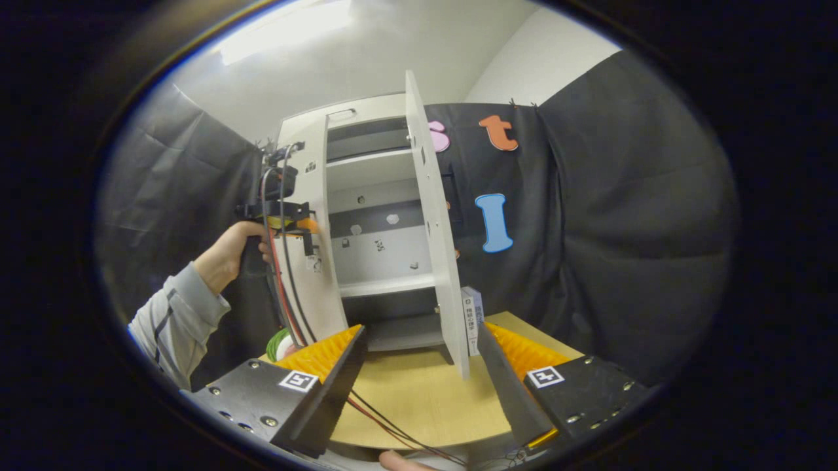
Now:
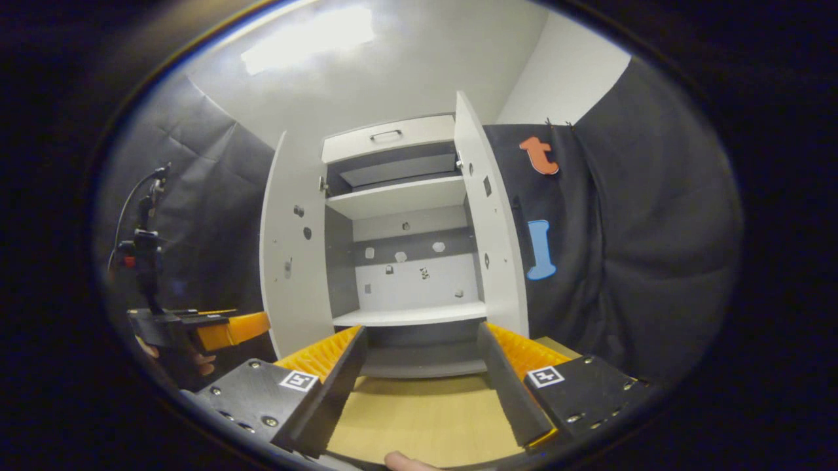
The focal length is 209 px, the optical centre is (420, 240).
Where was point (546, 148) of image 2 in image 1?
[506, 126]
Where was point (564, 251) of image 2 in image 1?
[520, 226]
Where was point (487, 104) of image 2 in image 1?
[456, 85]
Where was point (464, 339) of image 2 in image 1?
[422, 312]
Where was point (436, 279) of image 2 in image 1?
[391, 250]
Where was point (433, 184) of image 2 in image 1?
[381, 158]
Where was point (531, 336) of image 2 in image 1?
[488, 310]
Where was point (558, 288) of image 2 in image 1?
[516, 262]
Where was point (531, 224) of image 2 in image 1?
[484, 197]
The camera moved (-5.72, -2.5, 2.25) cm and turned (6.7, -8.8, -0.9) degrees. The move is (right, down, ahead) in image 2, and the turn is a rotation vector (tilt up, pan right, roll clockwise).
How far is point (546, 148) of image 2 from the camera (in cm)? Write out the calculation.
In image 1: (506, 126)
Lens distortion: too large to triangulate
Depth ≈ 87.8 cm
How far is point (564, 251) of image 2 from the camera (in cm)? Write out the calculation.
In image 1: (520, 226)
Lens distortion: too large to triangulate
Depth ≈ 81.5 cm
